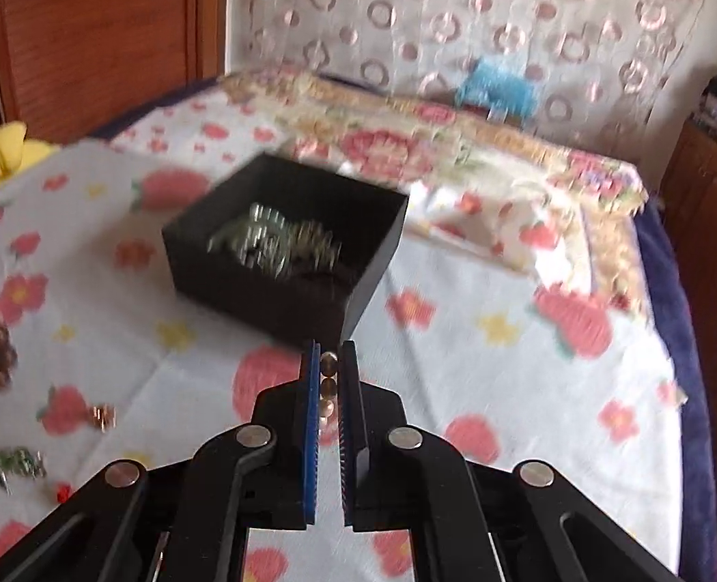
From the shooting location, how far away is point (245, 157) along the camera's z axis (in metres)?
0.943

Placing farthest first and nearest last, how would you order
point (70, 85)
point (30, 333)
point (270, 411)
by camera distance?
1. point (70, 85)
2. point (30, 333)
3. point (270, 411)

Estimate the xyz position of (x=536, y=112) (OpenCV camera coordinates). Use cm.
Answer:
(87.7, -83.8, 177.2)

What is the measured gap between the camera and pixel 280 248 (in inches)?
11.99

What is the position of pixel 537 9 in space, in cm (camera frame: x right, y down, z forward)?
(85.2, -124.9, 147.3)

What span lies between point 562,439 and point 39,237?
0.437m

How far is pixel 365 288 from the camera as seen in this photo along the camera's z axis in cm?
25.7

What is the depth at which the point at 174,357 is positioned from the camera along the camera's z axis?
241 millimetres

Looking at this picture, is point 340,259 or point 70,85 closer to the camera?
point 340,259

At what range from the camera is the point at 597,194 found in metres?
1.075

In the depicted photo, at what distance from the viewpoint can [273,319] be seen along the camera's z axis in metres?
0.250

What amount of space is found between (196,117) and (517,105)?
4.733ft

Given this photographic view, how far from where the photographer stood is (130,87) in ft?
3.208

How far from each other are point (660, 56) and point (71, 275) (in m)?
2.208

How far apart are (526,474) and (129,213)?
1.206 ft

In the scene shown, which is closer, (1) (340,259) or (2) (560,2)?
(1) (340,259)

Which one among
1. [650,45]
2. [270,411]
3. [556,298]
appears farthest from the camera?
[650,45]

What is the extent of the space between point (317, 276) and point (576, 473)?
0.220 metres

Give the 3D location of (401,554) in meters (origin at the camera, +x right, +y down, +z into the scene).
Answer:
(0.024, 0.132, 0.180)

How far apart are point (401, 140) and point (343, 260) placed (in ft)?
3.059

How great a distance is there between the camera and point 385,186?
0.993 feet

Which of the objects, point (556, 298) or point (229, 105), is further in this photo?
point (229, 105)

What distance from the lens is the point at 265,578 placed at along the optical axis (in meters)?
0.162
